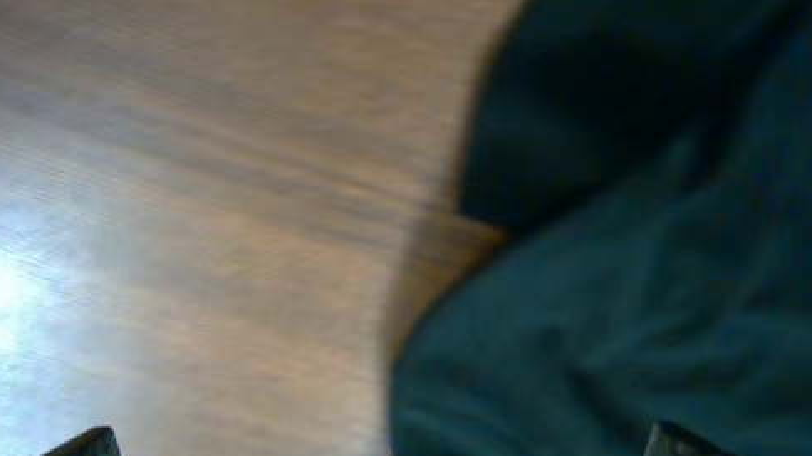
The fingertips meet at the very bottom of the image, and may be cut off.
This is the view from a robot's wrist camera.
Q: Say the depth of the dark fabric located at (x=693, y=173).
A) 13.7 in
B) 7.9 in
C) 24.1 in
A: B
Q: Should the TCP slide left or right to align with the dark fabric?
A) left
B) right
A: B
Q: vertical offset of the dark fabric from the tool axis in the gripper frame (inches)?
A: 0.5 in up
